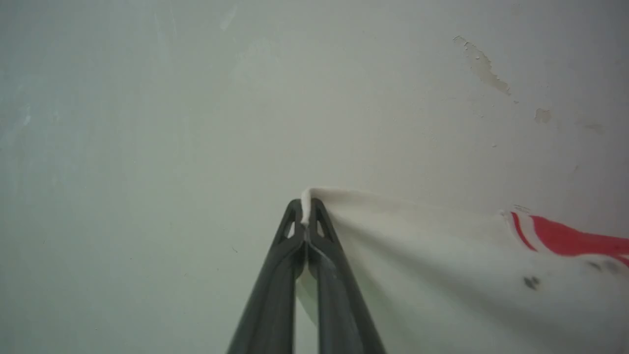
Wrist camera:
What distance separates the surface at (324, 87) from the camera?
=> That's 347 millimetres.
the depth at the surface at (300, 110)?
=> Approximately 346 millimetres.
How far away does the surface at (403, 119) sit from the point where this was shot?
=> I'd estimate 337 millimetres.
Tell me how far into the scene the surface at (310, 25) sits, measured from the camera.
=> About 354 millimetres.
What is the direct line distance between the surface at (403, 119) and the surface at (382, 96)?
=> Just about 44 millimetres.
Quick one: depth of the surface at (379, 101)?
=> Estimated at 342 millimetres.
distance from camera to the surface at (382, 96)?
=> It's 341 millimetres away.
